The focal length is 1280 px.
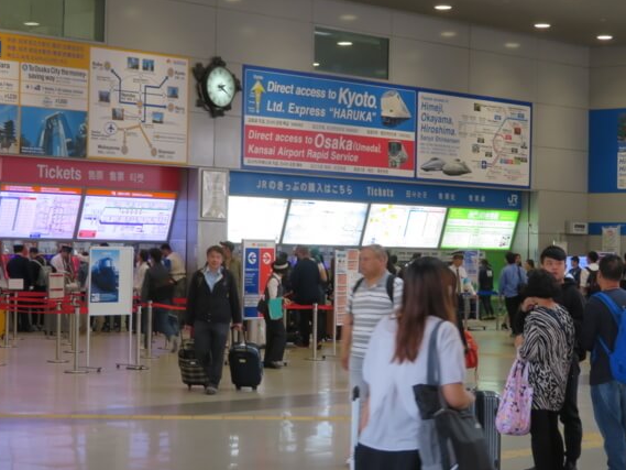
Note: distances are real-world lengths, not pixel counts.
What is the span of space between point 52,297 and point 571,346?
1107cm

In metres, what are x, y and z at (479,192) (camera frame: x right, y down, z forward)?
(3.59, -0.93, 27.78)

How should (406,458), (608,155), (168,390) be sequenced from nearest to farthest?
(406,458), (168,390), (608,155)

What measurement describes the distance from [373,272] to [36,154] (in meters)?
13.5

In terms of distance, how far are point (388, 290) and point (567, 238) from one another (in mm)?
21932

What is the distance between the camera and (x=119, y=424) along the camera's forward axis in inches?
438

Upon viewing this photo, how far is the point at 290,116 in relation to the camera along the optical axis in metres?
23.9

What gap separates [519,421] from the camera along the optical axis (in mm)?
7838

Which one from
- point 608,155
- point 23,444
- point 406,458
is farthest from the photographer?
point 608,155

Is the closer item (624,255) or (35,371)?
(35,371)

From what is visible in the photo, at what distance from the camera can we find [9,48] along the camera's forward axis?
20.2m

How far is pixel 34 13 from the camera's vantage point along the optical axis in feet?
67.6

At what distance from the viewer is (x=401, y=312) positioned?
15.9 feet

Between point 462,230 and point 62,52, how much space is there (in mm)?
10429

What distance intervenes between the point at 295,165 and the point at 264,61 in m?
2.04

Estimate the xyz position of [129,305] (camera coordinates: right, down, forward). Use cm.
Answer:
(-233, 89, 1625)

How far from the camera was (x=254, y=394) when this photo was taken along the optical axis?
45.2 feet

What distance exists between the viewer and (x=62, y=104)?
20892 millimetres

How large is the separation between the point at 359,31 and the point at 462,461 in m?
20.8

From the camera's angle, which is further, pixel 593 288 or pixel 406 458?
pixel 593 288

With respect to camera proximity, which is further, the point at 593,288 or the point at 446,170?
the point at 446,170

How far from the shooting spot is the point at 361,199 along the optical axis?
25.4m

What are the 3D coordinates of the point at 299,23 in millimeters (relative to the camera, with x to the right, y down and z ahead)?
(-248, -3962, 24020)
